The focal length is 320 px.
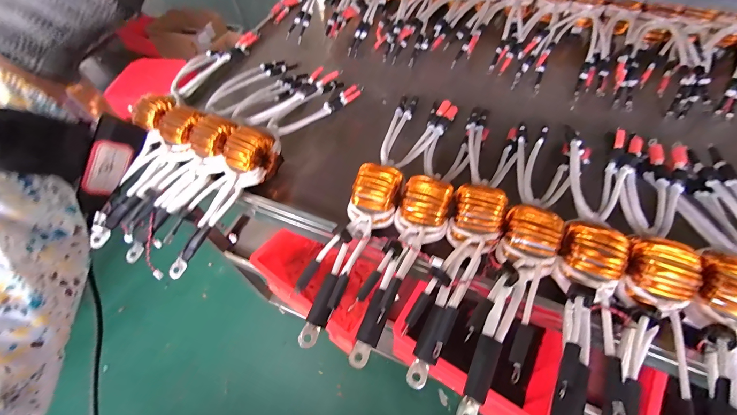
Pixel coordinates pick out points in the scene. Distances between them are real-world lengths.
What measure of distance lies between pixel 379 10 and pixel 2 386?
37.46 inches

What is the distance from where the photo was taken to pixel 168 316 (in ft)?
4.38

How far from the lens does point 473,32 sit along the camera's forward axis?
0.69 meters

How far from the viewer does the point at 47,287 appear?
0.19 metres

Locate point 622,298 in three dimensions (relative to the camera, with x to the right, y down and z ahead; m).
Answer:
(0.293, 0.105, 0.374)

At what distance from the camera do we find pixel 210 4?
7.424ft

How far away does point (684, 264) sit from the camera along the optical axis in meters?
0.36

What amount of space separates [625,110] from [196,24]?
8.071 ft

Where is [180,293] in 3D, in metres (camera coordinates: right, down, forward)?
(-0.799, 0.365, 1.376)

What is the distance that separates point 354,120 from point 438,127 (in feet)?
0.65

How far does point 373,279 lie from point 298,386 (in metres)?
1.12

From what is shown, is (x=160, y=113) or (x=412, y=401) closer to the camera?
(x=160, y=113)

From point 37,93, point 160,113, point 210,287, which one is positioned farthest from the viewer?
point 210,287

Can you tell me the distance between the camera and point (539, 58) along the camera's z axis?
2.159 feet

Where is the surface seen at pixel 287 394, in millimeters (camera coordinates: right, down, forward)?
(-318, 736, 1271)

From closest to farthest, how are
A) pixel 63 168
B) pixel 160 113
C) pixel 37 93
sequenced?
pixel 37 93, pixel 63 168, pixel 160 113

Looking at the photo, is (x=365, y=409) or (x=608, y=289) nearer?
(x=608, y=289)

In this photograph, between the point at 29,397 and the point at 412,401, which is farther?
the point at 412,401

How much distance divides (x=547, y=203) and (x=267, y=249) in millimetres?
573

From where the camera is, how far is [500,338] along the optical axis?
0.36m

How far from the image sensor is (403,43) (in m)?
0.74

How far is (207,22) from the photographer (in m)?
2.15

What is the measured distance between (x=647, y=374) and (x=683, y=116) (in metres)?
0.47
